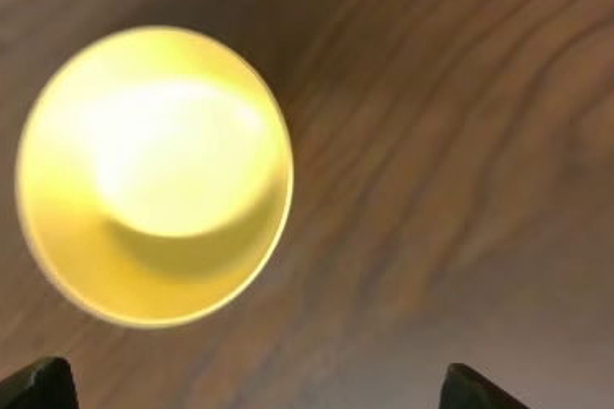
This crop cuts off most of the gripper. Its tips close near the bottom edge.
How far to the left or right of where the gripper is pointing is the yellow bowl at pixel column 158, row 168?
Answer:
Roughly 4.5 centimetres to the left.
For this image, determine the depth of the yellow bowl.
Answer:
It's about 25.5 centimetres away.
